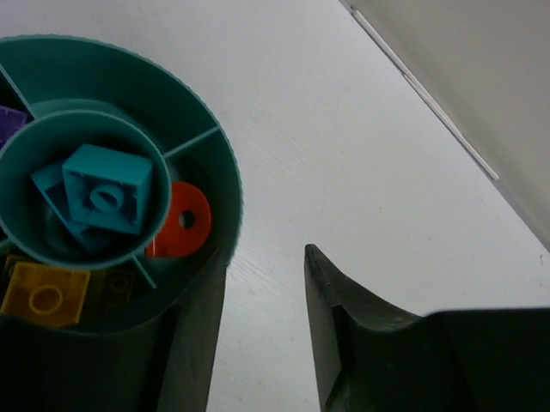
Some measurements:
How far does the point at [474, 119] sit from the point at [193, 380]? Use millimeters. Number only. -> 495
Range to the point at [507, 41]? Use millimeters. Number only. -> 353
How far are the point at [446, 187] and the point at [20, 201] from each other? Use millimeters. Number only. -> 436
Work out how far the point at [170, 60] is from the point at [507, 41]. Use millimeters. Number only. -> 342
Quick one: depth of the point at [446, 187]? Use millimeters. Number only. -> 432
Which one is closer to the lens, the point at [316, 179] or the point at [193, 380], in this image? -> point at [193, 380]
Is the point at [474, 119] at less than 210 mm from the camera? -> nope
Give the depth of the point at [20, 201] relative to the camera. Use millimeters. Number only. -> 143
